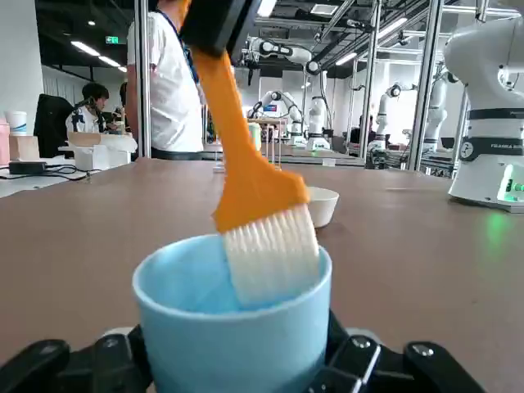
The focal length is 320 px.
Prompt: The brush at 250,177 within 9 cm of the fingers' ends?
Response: yes

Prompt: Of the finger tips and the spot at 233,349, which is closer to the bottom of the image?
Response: the spot at 233,349

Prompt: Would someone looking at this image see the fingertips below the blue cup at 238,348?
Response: no

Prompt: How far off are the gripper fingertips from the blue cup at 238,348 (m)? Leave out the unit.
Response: 0.072

